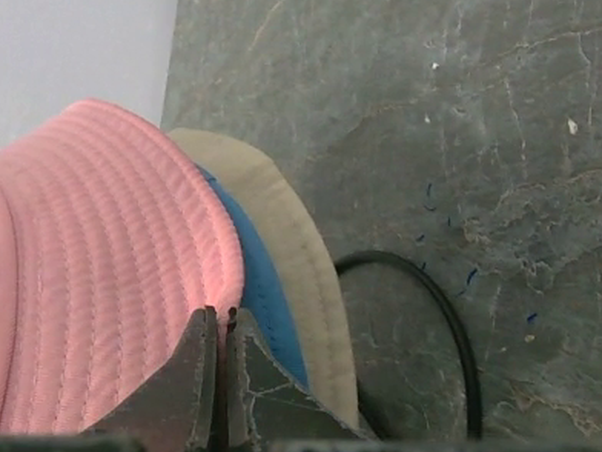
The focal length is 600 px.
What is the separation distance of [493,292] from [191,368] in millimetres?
162

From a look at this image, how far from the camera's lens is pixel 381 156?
0.30m

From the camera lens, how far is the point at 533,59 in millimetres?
237

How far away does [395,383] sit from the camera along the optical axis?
0.900ft

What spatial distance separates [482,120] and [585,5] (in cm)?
5.2

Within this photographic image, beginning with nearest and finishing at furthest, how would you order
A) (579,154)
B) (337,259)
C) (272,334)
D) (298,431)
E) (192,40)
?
1. (298,431)
2. (272,334)
3. (579,154)
4. (337,259)
5. (192,40)

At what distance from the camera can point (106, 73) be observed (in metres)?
0.66

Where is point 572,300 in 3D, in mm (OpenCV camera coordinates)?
(90, 25, 210)

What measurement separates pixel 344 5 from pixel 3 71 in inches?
16.51

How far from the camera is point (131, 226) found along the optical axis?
172 mm

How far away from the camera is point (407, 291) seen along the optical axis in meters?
0.28

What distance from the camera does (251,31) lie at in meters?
0.45

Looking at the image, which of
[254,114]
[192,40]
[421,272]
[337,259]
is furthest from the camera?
[192,40]

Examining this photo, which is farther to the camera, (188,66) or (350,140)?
(188,66)

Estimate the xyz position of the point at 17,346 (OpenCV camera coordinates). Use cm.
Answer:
(-7.5, 3.2, 15.0)

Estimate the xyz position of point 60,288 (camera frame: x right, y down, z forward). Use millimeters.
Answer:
(-66, 17, 159)

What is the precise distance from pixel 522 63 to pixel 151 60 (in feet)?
1.72

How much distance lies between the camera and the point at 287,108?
0.39m

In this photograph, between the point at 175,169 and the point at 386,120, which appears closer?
the point at 175,169

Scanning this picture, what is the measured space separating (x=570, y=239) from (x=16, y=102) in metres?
0.57

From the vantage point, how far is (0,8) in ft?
1.95

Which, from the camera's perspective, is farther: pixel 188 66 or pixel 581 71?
pixel 188 66

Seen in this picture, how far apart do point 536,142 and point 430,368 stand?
0.10m
